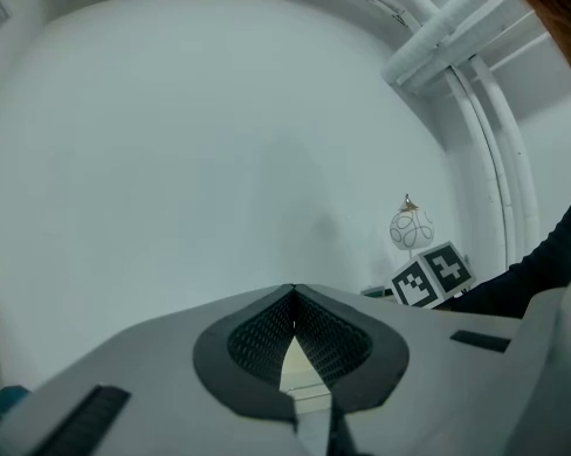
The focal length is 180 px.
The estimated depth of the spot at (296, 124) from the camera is 23.0 in.
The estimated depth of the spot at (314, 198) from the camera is 23.3 in.
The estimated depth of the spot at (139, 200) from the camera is 17.1 in.
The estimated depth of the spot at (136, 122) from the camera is 16.6 in.
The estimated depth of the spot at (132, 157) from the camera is 16.7 in.
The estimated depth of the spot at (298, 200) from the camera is 22.6 in.
